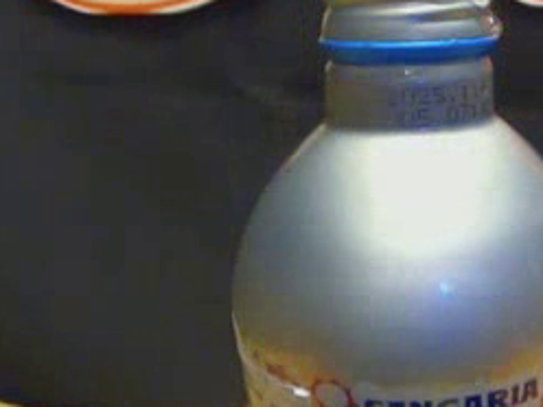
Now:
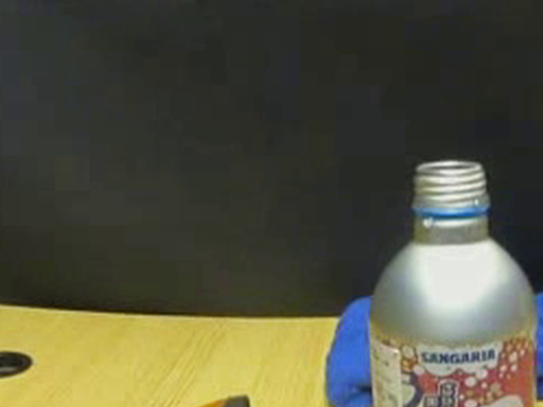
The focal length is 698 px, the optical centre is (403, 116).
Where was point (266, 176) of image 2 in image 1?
hidden
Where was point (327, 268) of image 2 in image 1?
out of view
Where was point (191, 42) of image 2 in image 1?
[205, 155]
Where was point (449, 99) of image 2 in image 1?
hidden
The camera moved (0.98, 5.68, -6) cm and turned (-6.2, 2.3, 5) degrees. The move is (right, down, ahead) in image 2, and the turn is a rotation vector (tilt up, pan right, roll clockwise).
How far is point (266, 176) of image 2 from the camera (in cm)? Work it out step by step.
In image 1: hidden, so can't triangulate
Estimated depth ≈ 53.0 cm
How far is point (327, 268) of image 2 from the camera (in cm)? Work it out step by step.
In image 1: out of view, so can't triangulate
Estimated depth ≈ 54.5 cm
